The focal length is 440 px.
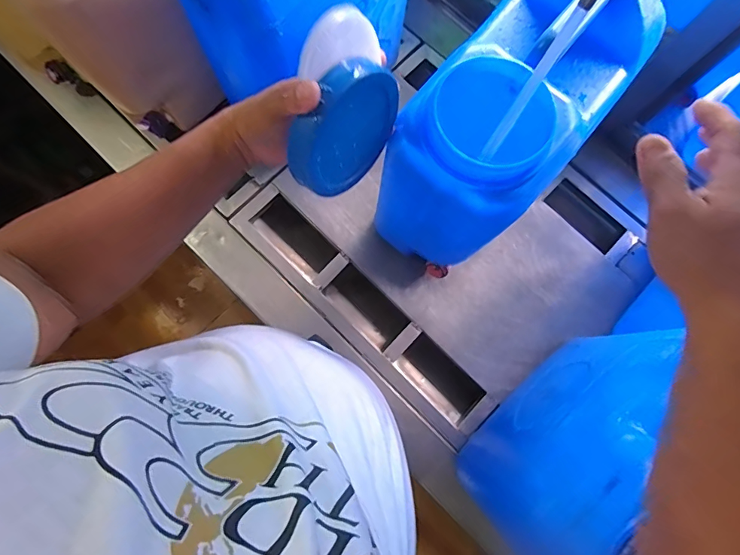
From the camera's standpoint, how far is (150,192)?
0.37 metres

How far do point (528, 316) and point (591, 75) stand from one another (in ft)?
1.47

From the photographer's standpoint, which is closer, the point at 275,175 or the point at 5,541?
the point at 5,541

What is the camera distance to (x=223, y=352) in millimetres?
390

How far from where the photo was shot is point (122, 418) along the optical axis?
23.9 cm

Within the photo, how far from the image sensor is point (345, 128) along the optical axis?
1.188 feet

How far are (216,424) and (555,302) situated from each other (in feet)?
2.21

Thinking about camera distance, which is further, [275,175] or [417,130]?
[275,175]

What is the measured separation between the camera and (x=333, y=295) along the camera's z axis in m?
0.88

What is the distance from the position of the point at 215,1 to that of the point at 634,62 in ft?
1.53

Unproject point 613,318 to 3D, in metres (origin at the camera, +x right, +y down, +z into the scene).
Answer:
(0.443, 0.074, 0.814)

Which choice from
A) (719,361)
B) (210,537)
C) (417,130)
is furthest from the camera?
(417,130)

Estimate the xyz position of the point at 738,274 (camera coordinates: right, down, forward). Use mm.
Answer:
(205, -2, 247)

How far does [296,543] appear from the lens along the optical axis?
232mm

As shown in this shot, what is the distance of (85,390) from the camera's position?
0.25 metres

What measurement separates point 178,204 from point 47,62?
2.209 feet

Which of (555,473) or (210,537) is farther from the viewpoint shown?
(555,473)

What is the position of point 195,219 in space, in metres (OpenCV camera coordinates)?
(-0.165, -0.055, 0.410)

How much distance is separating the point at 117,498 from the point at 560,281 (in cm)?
77.7

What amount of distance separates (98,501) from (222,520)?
64 millimetres

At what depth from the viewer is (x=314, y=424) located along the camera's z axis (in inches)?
12.71

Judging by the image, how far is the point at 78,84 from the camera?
0.84 m

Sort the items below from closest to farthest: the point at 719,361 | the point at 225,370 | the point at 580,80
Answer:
the point at 719,361, the point at 225,370, the point at 580,80
